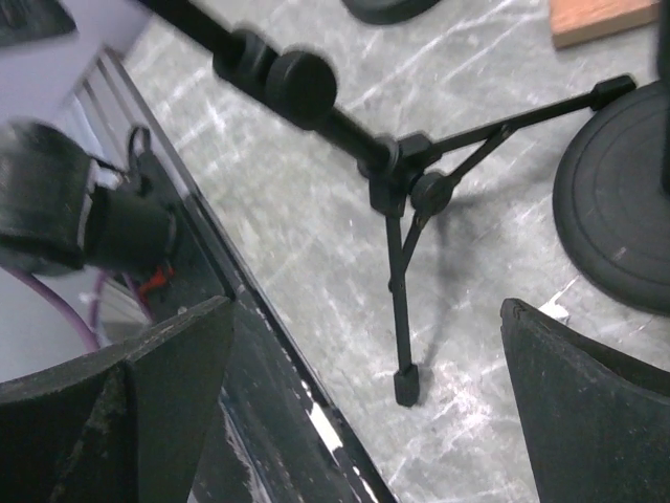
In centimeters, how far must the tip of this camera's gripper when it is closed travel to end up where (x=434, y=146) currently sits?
9.5

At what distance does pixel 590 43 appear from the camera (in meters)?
0.229

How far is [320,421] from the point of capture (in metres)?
0.278

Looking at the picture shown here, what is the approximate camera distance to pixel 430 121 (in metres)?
0.278

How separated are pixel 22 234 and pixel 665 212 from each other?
1.102 ft

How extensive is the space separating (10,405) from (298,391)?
23.5 cm

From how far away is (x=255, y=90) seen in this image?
0.137 metres

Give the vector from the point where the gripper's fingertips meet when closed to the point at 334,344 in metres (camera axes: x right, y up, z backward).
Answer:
(-0.010, -0.040, -0.136)

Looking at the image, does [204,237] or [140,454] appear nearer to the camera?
[140,454]

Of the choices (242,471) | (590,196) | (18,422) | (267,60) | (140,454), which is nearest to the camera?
(18,422)

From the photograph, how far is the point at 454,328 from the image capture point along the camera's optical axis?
0.791 feet

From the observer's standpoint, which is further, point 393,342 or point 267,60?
point 393,342

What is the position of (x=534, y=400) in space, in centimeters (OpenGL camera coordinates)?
(5.0, -3.8, -11.0)

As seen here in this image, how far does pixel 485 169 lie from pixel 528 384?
0.162 meters

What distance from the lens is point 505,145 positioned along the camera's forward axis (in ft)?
0.806

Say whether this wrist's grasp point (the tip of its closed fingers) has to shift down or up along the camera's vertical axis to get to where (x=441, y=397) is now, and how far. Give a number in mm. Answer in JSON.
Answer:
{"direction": "down", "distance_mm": 60}

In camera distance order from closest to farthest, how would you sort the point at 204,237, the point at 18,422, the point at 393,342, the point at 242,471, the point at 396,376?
the point at 18,422 → the point at 396,376 → the point at 393,342 → the point at 242,471 → the point at 204,237

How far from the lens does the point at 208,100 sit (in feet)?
1.374

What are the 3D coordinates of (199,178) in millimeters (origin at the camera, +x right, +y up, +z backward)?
(-115, 62, -402)

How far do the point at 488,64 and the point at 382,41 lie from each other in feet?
0.280

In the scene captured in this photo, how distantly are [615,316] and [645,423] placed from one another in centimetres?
16.0

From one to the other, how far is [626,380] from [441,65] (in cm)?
25.3

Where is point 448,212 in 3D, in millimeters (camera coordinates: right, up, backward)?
(66, 23, -258)

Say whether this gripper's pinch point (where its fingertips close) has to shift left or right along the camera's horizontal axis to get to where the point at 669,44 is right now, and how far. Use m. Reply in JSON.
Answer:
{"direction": "right", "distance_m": 0.064}

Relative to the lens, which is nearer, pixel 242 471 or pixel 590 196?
pixel 590 196

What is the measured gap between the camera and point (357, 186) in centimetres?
30.0

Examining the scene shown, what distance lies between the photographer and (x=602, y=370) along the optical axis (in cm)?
8.0
